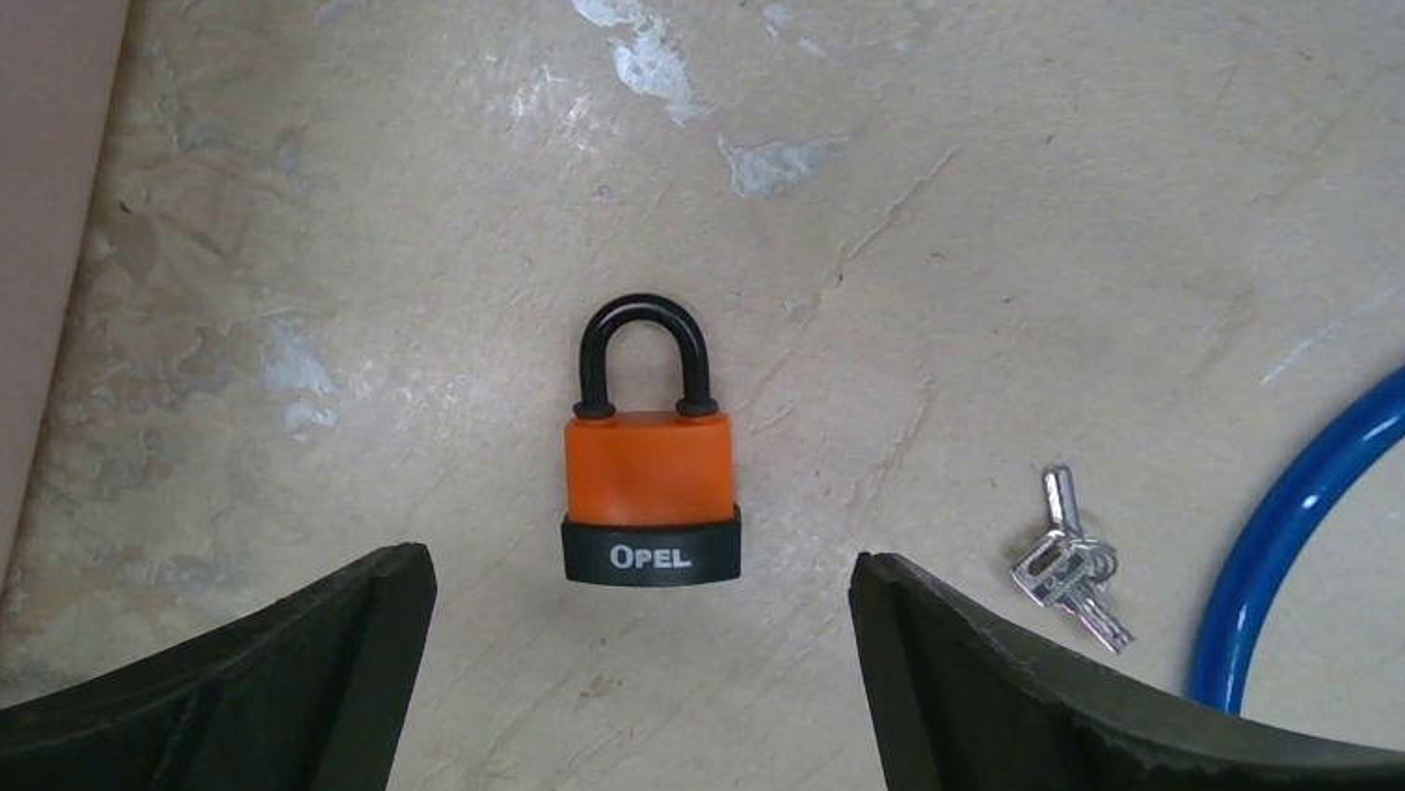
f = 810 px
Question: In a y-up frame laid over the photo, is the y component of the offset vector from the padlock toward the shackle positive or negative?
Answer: Positive.

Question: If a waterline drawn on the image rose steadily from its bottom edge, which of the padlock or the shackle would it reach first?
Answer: The padlock.

